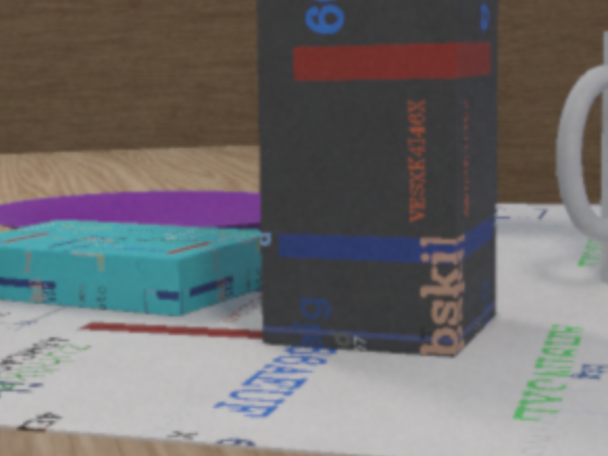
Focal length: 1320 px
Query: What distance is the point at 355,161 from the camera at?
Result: 46.3 cm
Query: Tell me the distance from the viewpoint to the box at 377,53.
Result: 45.5 cm
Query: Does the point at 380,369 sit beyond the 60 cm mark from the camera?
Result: nope
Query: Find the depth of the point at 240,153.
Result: 145.2 cm
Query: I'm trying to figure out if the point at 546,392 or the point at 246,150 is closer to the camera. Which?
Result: the point at 546,392
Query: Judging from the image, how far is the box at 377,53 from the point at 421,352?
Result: 10.4 cm
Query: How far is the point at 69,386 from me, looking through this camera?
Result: 42.3 cm
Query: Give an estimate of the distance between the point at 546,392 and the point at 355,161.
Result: 10.4 cm
